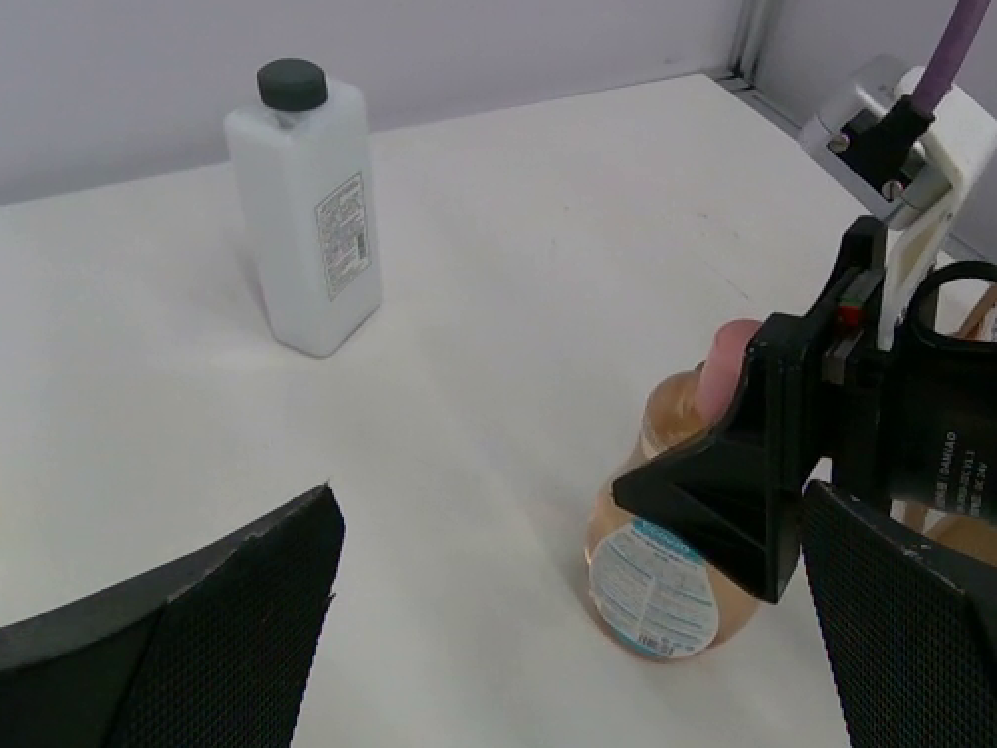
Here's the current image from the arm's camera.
Query: Is the orange bottle located at 655,561 leftward or rightward of the gripper?
Result: For the orange bottle located at 655,561, it's right.
Query: How far in front of the end effector tip, along its axis, is the orange bottle located at 655,561, in inches?
Result: The orange bottle located at 655,561 is 3.4 in ahead.
